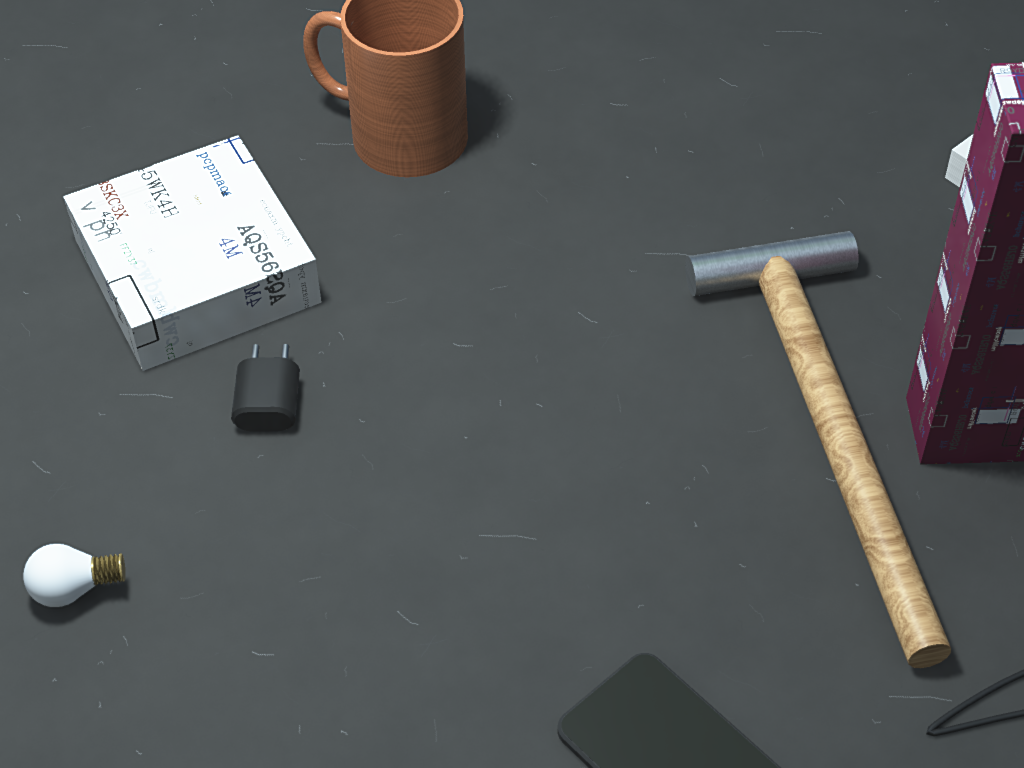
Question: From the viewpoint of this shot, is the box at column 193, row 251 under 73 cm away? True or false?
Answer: false

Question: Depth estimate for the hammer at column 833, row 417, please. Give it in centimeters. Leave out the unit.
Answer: 109.2

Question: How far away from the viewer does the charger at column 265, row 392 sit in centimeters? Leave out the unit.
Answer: 111.0

